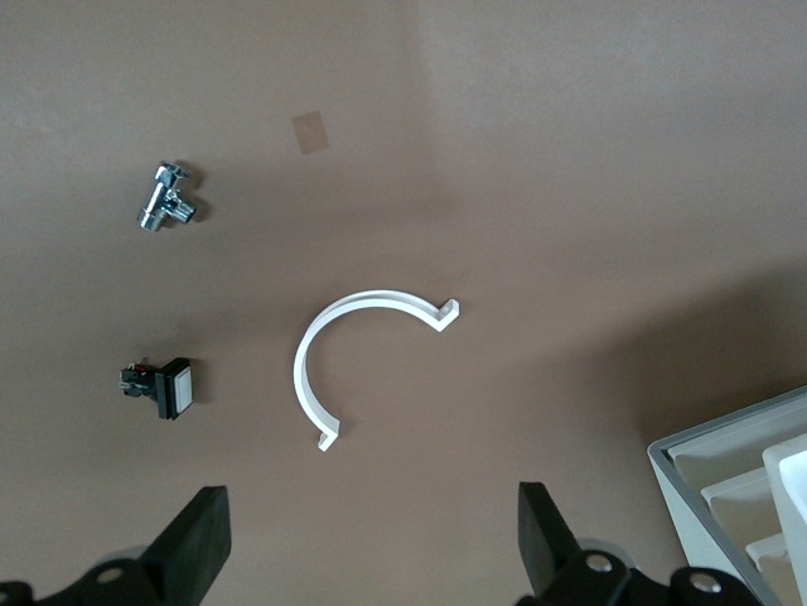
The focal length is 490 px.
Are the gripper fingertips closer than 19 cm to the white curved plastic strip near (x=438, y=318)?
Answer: Nope.
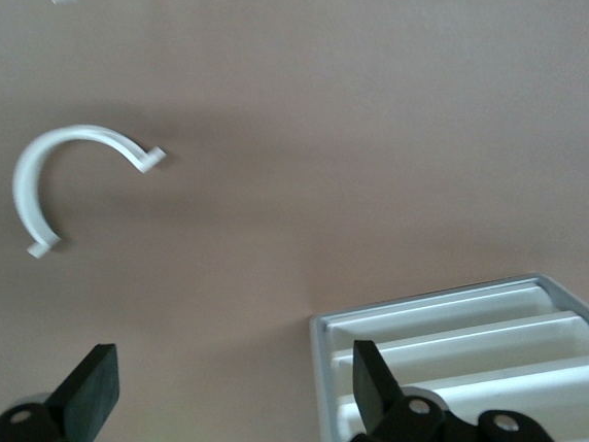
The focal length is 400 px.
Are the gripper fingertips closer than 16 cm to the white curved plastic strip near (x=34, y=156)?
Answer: Nope.
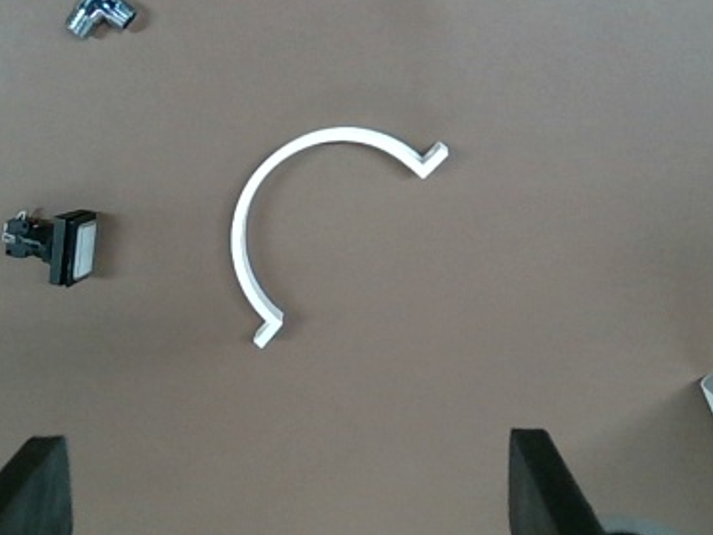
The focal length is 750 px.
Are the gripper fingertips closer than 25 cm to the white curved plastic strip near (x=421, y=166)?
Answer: Nope.
